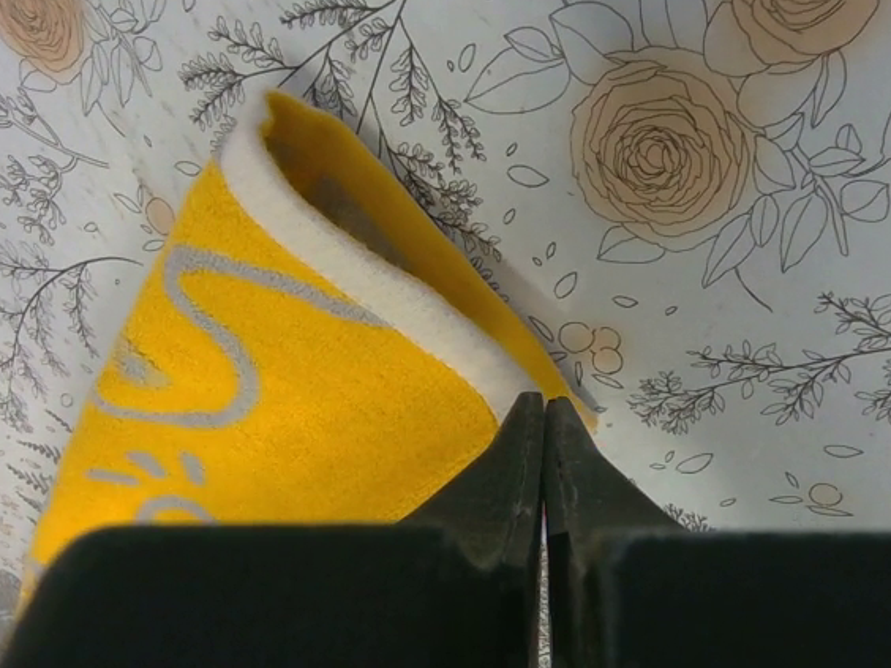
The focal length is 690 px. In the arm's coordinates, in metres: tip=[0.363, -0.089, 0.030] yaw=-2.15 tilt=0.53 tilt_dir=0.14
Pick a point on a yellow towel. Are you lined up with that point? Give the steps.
Yellow towel: at (323, 365)
Going straight down, the gripper lands at: (587, 345)
Gap right in the picture ≈ -0.072 m
Gap up in the picture ≈ -0.012 m
Picture right, in the arm's axes = (cos(yaw), sin(yaw)) = (cos(-2.15), sin(-2.15)) = (-0.547, -0.837)
Picture up, in the arm's axes = (-sin(yaw), cos(yaw)) = (0.837, -0.547)
Move = gap right · picture right + gap up · picture up = -0.072 · (-0.547, -0.837) + (-0.012) · (0.837, -0.547) = (0.029, 0.067) m
Goal = tip + move = (0.363, -0.089) + (0.029, 0.067) = (0.392, -0.022) m
Distance to move = √(0.029² + 0.067²) = 0.073 m
Lined up (within 0.02 m)? 0.073 ≥ 0.02, so no
